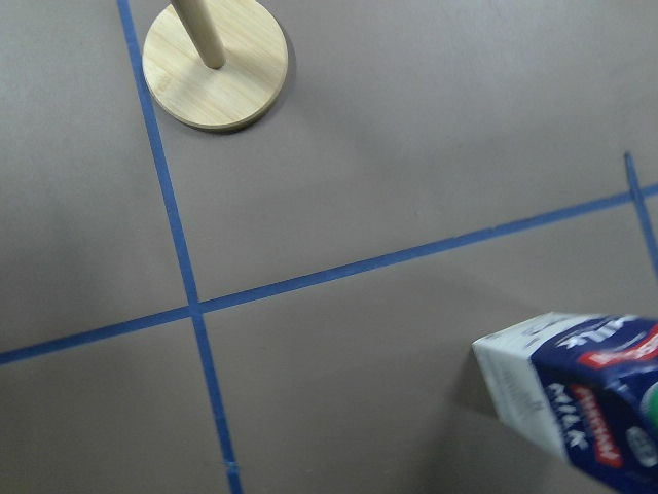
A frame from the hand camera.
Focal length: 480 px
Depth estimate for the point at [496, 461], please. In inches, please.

The camera is 16.1 inches from the point at [496, 461].

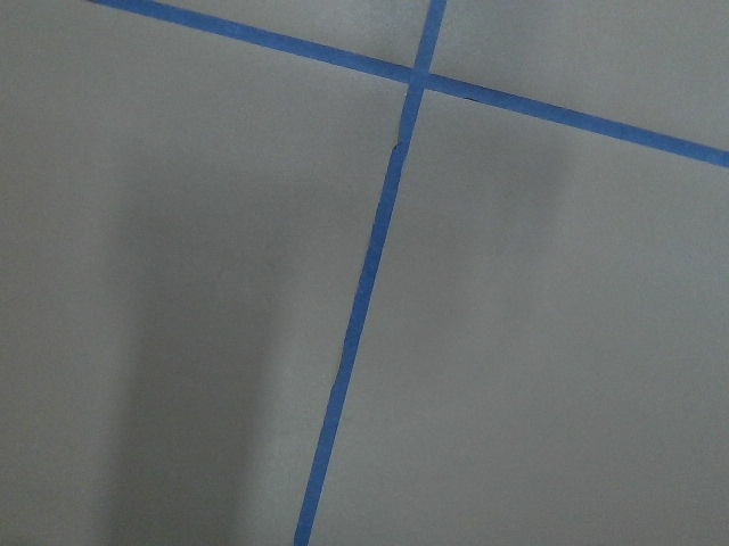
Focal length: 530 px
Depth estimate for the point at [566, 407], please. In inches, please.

The camera is 13.8 inches from the point at [566, 407].

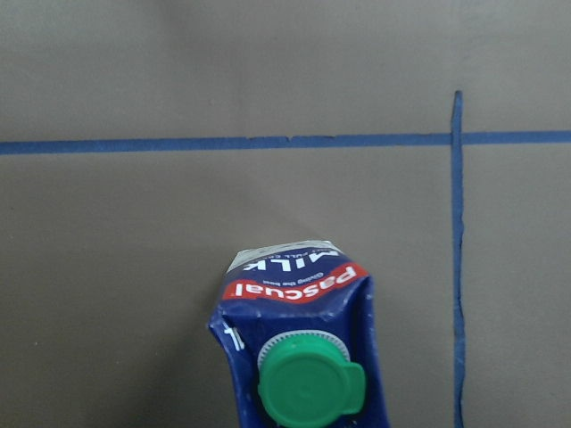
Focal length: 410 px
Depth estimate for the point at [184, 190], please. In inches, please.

The camera is 13.3 inches from the point at [184, 190].

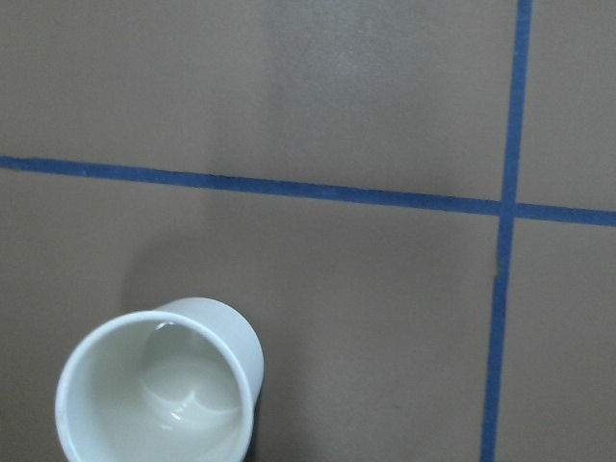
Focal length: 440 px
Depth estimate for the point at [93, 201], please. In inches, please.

The camera is 11.7 inches from the point at [93, 201].

